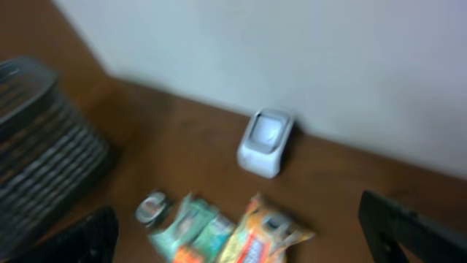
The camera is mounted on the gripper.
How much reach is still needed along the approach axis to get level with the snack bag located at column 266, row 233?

Roughly 21.8 centimetres.

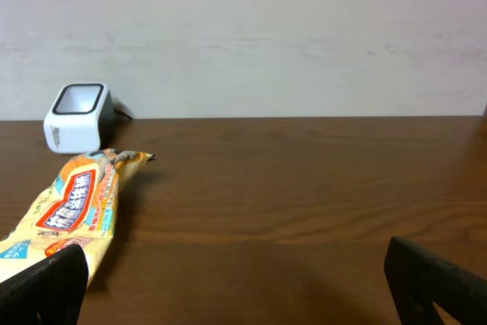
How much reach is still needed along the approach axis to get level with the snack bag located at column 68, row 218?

Roughly 18.0 centimetres.

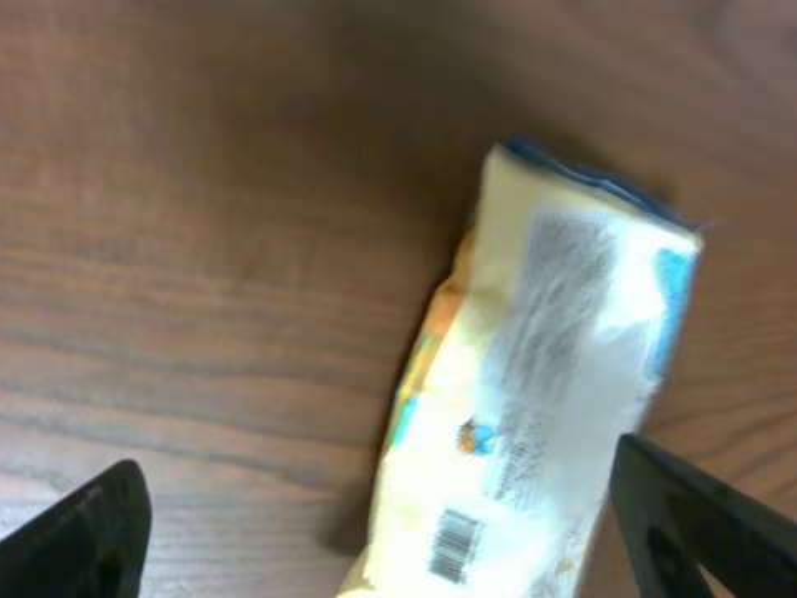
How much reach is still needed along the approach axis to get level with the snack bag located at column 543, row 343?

Roughly 12.4 centimetres.

